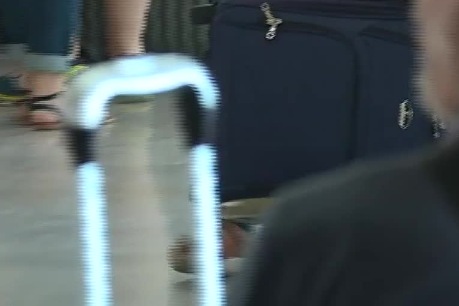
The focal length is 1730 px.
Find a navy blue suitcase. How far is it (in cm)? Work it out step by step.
Pixel: (309, 86)
Opposite edges: (218, 117), (411, 54)
Size in pixels = √((411 - 218)² + (117 - 54)²) = 203 px
True size ≈ 45.0 cm
Depth = focal length · true size / size in pixels = 1730 · 45.0 / 203 = 383.5 cm
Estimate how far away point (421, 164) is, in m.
2.299
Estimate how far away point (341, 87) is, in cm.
381.4
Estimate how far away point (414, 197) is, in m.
2.281
